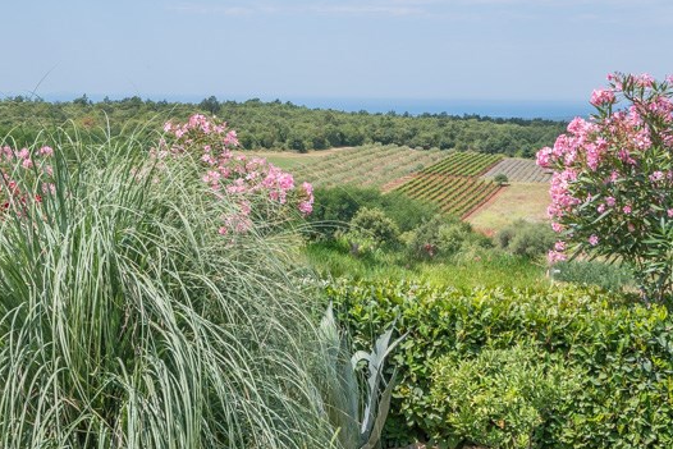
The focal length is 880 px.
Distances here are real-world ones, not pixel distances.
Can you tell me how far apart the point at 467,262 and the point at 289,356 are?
8442mm

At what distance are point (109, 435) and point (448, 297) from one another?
3.06 m

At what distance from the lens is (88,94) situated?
3.93 m

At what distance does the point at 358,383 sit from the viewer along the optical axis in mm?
5463

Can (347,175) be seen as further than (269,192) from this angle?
Yes

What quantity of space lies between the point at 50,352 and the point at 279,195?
372 cm

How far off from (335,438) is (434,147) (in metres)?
39.7

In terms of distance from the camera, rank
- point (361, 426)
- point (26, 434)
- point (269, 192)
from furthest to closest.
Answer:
point (269, 192)
point (361, 426)
point (26, 434)

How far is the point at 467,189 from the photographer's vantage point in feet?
121

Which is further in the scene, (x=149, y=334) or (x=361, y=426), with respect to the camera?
(x=361, y=426)

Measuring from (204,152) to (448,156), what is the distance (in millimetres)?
37483

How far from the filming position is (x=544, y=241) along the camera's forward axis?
84.2 feet

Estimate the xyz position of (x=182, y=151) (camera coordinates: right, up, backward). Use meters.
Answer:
(-0.71, 0.34, -4.01)

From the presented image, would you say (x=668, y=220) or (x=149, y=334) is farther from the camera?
(x=668, y=220)

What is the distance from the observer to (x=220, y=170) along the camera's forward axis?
18.0 feet

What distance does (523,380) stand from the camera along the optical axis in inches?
185

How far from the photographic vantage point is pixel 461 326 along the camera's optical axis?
5.60 meters

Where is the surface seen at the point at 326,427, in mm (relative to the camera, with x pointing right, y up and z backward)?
(-42, -825, -3643)

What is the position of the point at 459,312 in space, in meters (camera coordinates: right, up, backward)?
(0.78, -0.55, -5.63)

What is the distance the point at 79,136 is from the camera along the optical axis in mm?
3674

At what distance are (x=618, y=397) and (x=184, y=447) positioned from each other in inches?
119

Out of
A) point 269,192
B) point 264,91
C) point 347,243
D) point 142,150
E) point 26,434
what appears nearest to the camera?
point 26,434

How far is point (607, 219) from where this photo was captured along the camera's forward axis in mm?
5685
